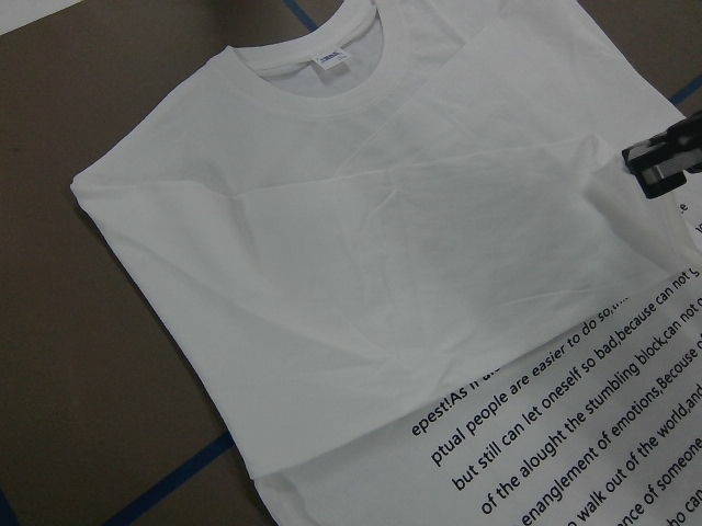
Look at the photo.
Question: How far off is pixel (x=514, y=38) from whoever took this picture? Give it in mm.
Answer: The camera is 504 mm from pixel (x=514, y=38).

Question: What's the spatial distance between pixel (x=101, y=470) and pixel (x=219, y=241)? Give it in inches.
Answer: That's roughly 6.8 in.

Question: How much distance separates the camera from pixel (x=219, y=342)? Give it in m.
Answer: It's roughly 0.361 m from the lens.

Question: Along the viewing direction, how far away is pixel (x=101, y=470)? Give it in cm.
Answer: Close to 32.4 cm.

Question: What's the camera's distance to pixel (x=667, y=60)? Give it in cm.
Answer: It's 51.7 cm away.

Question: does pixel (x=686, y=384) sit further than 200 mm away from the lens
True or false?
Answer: true

